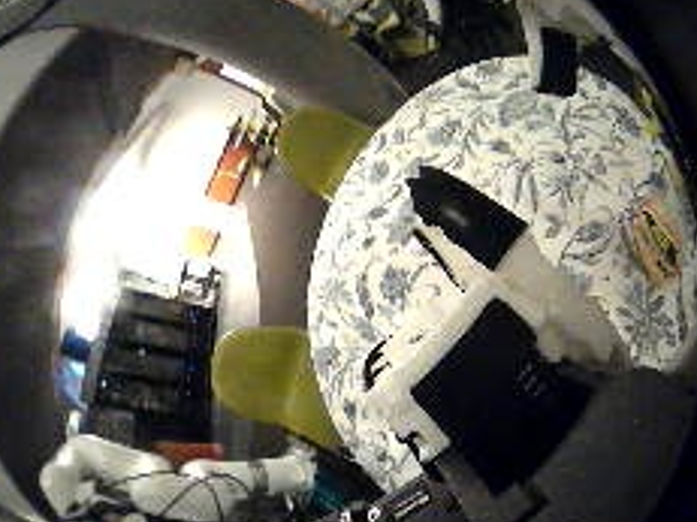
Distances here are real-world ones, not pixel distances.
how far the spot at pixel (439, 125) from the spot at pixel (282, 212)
About 107.9 in, straight-line.
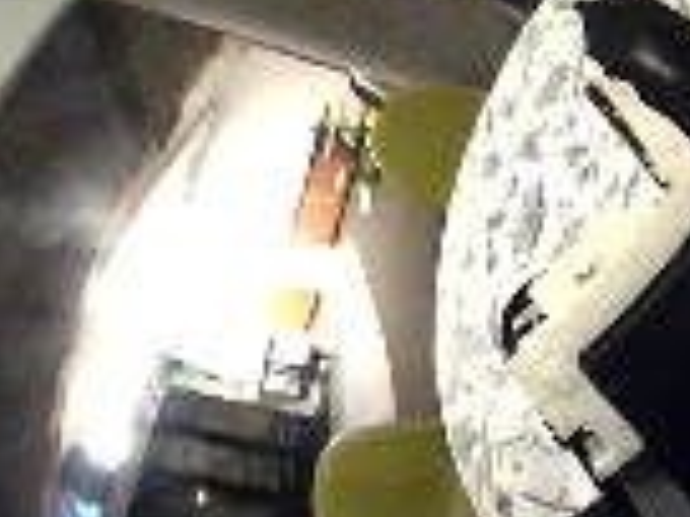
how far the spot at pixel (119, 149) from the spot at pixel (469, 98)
About 94.3 in, straight-line.
